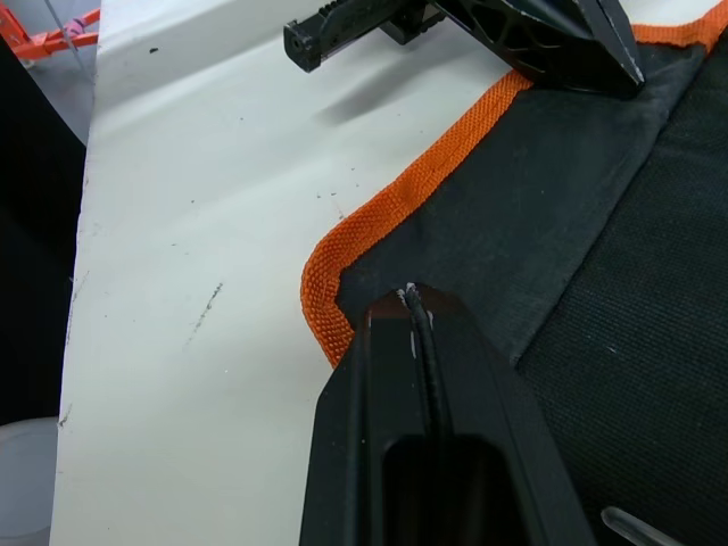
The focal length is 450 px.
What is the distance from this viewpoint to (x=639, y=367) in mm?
85

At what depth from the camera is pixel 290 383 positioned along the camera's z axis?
0.330 feet

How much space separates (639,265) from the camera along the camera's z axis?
97mm

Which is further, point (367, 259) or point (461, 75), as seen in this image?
point (461, 75)

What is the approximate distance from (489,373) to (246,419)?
59 millimetres

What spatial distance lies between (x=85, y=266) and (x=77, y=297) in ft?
0.040

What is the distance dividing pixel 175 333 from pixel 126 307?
0.021 metres

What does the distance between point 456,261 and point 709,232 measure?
0.182 feet

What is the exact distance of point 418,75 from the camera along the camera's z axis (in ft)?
0.500

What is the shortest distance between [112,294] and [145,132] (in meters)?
0.083

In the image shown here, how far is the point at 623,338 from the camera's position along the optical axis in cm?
8.9

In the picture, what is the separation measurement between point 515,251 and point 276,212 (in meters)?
0.068

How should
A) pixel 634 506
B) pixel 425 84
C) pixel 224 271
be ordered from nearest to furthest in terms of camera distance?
pixel 634 506, pixel 224 271, pixel 425 84

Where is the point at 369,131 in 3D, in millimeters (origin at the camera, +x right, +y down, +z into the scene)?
(1, -44, 143)

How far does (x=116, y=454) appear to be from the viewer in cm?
10.2

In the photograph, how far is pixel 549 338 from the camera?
0.093m

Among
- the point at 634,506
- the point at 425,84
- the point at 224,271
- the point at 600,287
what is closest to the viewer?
the point at 634,506

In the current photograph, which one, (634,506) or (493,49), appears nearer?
(634,506)

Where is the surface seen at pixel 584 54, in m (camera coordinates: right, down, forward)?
(0.059, -0.058, 0.118)

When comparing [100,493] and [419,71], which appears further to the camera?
[419,71]

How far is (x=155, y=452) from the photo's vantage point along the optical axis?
0.331 ft

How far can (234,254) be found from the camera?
12.7 cm

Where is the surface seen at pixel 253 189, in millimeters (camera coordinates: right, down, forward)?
(-35, -26, 142)
